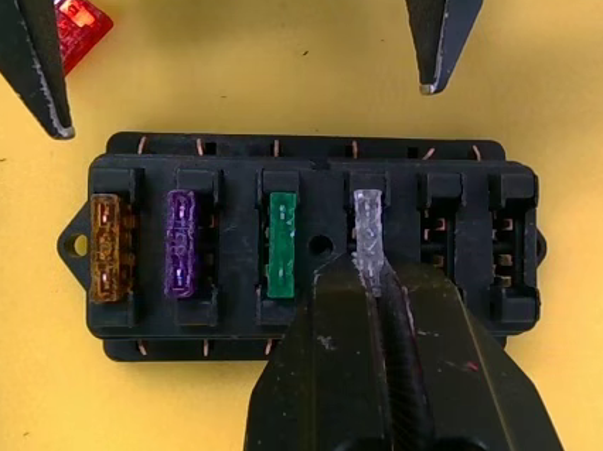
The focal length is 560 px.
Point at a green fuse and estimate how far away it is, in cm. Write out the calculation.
Position in the image: (283, 202)
Opposite edges: (279, 297), (283, 193)
Size in the image = √((283 − 279)² + (297 − 193)²) = 104 px
True size ≈ 2.0 cm
Depth = focal length × true size ÷ size in the image = 560 × 2.0 ÷ 104 = 10.8 cm
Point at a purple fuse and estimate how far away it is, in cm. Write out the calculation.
Position in the image: (183, 202)
Opposite edges: (180, 297), (182, 190)
Size in the image = √((182 − 180)² + (297 − 190)²) = 107 px
True size ≈ 2.0 cm
Depth = focal length × true size ÷ size in the image = 560 × 2.0 ÷ 107 = 10.5 cm
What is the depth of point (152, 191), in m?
0.111
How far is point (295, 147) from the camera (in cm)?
13.0
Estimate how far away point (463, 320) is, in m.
0.073
